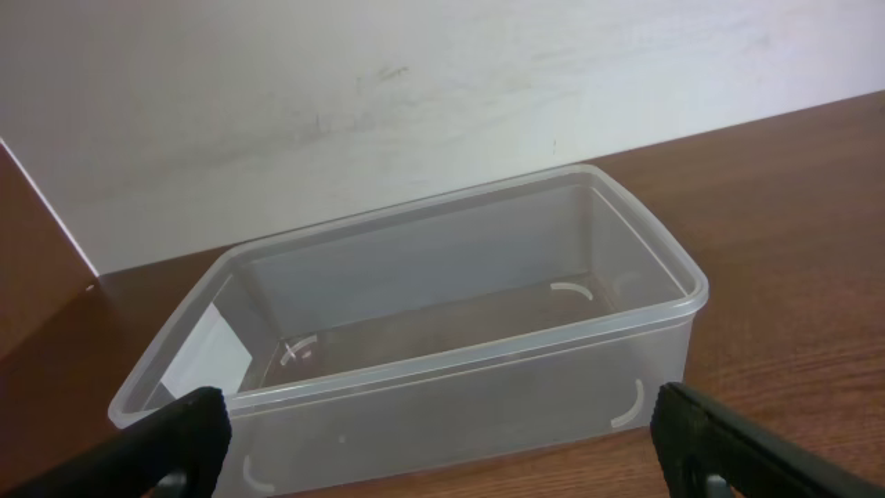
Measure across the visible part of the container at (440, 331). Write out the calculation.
True span ≈ 30.7 cm
Opposite edges: (111, 405), (702, 274)
Apparent span = √((702 − 111)² + (405 − 274)²) = 605 px
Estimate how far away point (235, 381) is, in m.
0.34
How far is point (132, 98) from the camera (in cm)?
55.8
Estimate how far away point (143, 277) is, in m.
0.63
